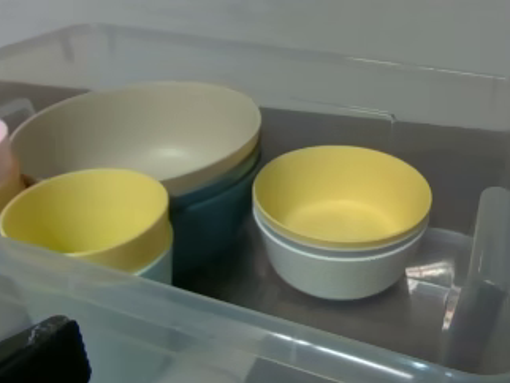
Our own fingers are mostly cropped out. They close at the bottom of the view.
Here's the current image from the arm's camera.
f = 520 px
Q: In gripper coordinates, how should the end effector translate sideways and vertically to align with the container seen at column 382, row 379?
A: 0.016 m to the right, then 0.039 m down
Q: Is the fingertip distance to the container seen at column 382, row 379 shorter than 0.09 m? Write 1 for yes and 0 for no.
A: 1
